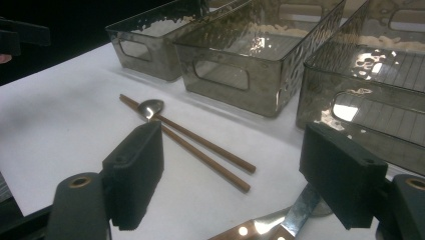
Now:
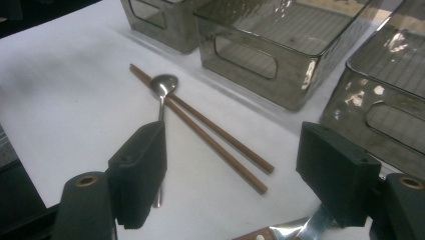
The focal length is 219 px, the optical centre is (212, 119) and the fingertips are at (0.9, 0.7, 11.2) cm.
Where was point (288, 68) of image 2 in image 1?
[258, 77]
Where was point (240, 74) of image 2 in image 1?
[220, 92]
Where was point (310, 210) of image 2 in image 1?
[292, 201]
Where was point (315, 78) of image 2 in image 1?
[284, 84]
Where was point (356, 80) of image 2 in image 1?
[315, 76]
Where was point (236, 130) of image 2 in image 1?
[219, 139]
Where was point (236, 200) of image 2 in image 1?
[220, 201]
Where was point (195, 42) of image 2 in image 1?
[179, 70]
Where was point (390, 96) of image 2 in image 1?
[347, 85]
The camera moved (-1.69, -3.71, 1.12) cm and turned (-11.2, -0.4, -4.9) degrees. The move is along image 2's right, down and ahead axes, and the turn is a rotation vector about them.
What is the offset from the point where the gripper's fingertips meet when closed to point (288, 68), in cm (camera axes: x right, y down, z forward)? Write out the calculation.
Same point in image 1: (258, 77)
Lens distortion: small
With the camera's turn undone = (258, 77) rotated by (11.2, 0.4, 4.9) degrees = (268, 35)
Parallax in y = 35 - 68 = -33 px
Pixels from centre = 35 - 119 = -84 px
Depth = (focal length * move down - pixels from centre * move ahead) / parallax = (219 * (-3.71) - (-84) * 1.12) / (-33) = (-812.49 - (-94.08)) / (-33) = -718.41 / (-33) = 21.8 cm
Right of the camera = (x - centre x) * depth / focal length = (288 - 212) * 21.8 / 219 = 7.6 cm
Down from the camera = (y - centre y) * depth / focal length = (68 - 119) * 21.8 / 219 = -5.1 cm
Offset = (right, down, depth) - fingertips = (7.6, -5.1, 21.8) - (0.9, 0.7, 11.2) = (6.7, -5.8, 10.6) cm
Would closing now pinch that exact spot? no
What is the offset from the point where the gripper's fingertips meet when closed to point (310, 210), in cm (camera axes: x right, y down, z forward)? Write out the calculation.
Same point in image 1: (292, 201)
Lens distortion: small
With the camera's turn undone = (292, 201) rotated by (11.2, 0.4, 4.9) degrees = (284, 161)
Parallax in y = 161 - 210 = -49 px
Pixels from centre = 161 - 119 = 42 px
Depth = (focal length * move down - pixels from centre * move ahead) / parallax = (219 * (-3.71) - 42 * 1.12) / (-49) = (-812.49 - 47.04) / (-49) = -859.53 / (-49) = 17.5 cm
Right of the camera = (x - centre x) * depth / focal length = (310 - 212) * 17.5 / 219 = 7.8 cm
Down from the camera = (y - centre y) * depth / focal length = (210 - 119) * 17.5 / 219 = 7.3 cm
Offset = (right, down, depth) - fingertips = (7.8, 7.3, 17.5) - (0.9, 0.7, 11.2) = (6.9, 6.6, 6.3) cm
Would closing now pinch that exact spot? no
